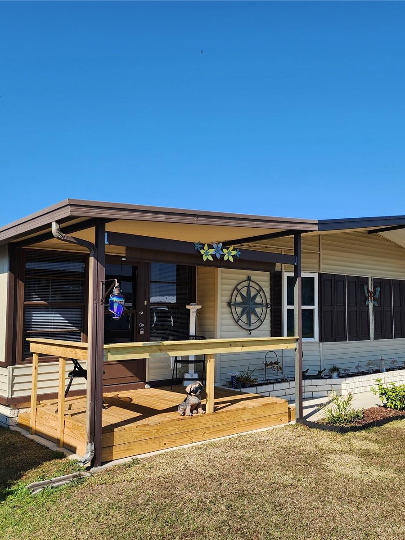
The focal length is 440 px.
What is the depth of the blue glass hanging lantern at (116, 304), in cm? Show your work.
Edges: (116, 283), (116, 320)
Physical size: about 36.4 cm
Size in pixels = 320 - 283 = 37 px
Distance = focal length * physical size / size in pixels = 440 * 36.4 / 37 = 432.9 cm
